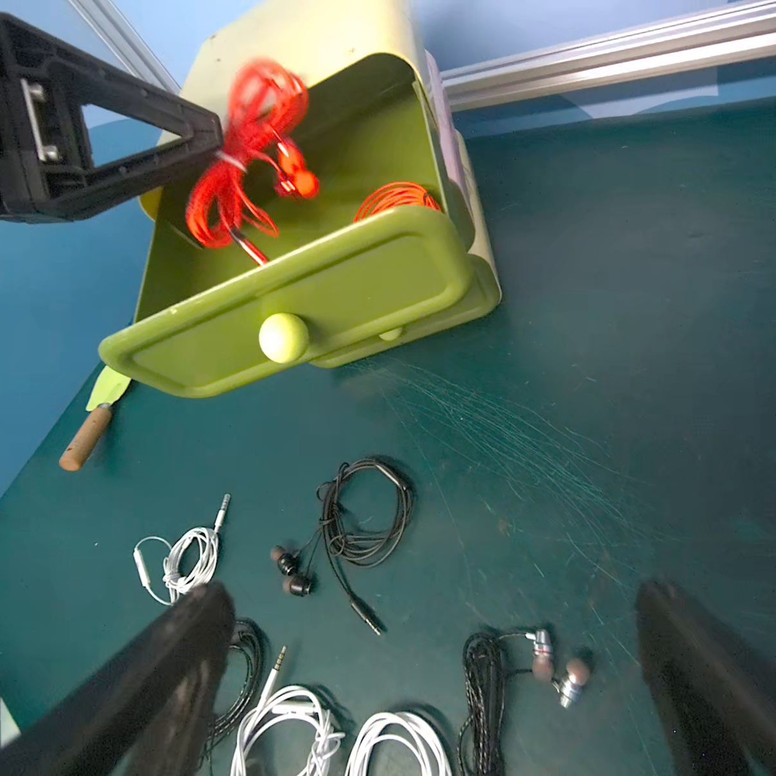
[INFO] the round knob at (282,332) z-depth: 0.21 metres
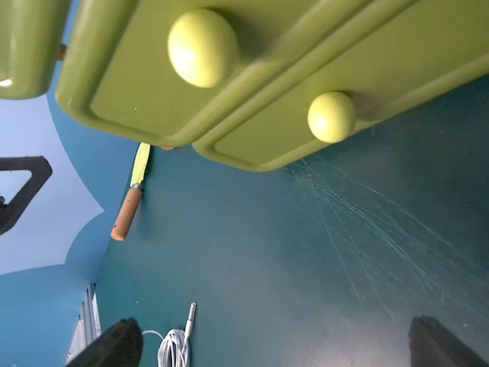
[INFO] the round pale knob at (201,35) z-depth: 0.10 metres
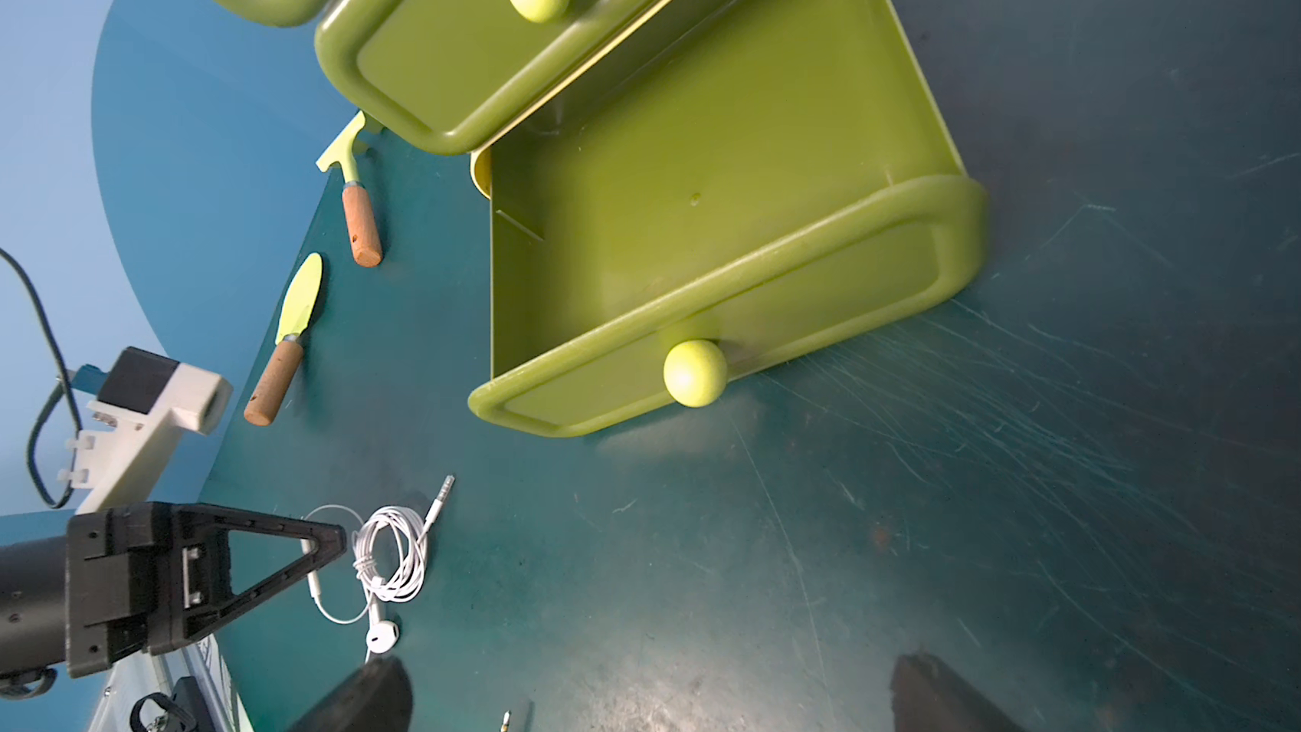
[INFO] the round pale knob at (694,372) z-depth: 0.18 metres
